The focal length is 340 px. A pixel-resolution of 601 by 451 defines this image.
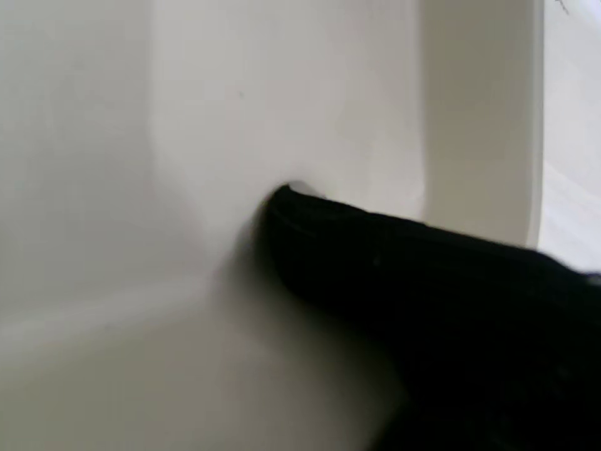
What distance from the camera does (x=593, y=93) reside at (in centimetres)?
22.9

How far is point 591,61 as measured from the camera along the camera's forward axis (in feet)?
0.799

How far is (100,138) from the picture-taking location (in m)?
0.090

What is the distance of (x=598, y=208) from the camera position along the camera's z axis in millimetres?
191

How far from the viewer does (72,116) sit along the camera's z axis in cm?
8.7

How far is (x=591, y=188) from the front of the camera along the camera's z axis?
194mm

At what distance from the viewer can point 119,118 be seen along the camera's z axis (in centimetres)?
9.2

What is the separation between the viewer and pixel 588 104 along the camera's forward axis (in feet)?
0.730
